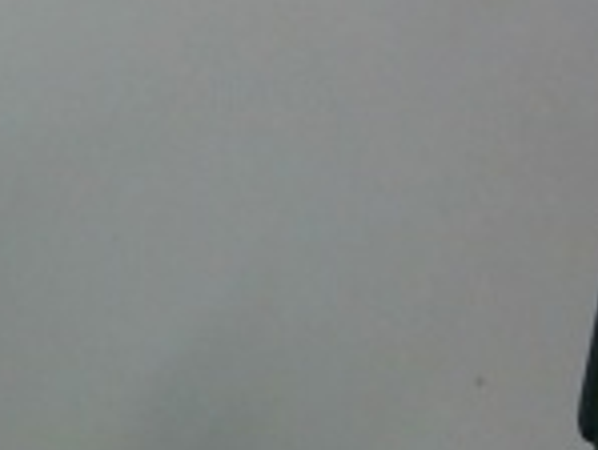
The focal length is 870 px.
Say how much deeper point <274, 46> sits than point <563, 427>. Answer in centimetres. Digits only. 6.2
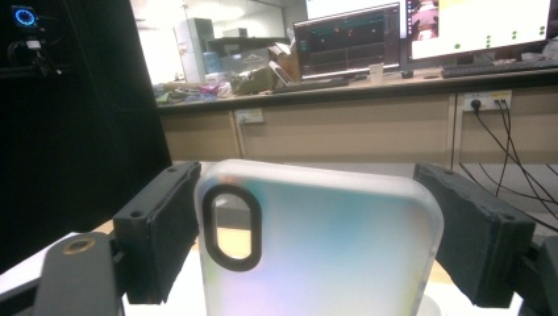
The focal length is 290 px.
Say how much deeper point <36, 119> sits than point <390, 215>. Answer in centimetres. Digits only. 110.9
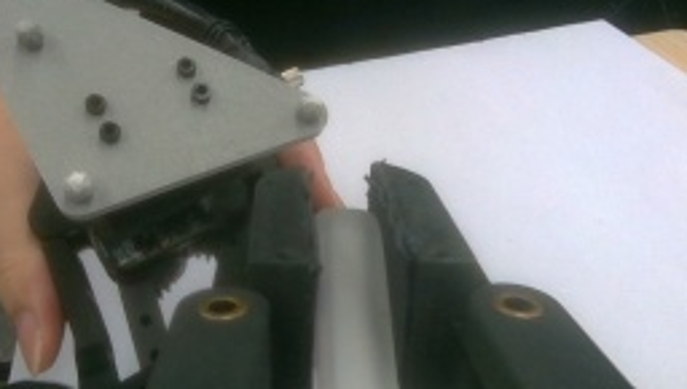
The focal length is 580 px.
Say how much deeper point <634, 103> sits than point <207, 22>. Answer in centimetres. Digits only. 30.2
